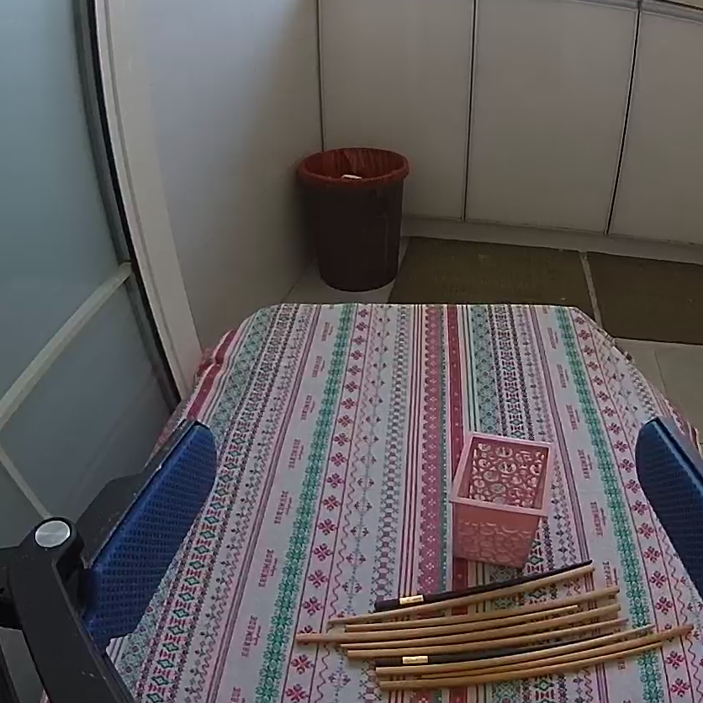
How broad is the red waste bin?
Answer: The span of the red waste bin from edge to edge is 23.5 cm.
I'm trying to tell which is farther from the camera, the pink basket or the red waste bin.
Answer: Of the pink basket and the red waste bin, the one farther from the camera is the red waste bin.
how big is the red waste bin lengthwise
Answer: Based on the photo, the length of the red waste bin is estimated at 37.5 cm.
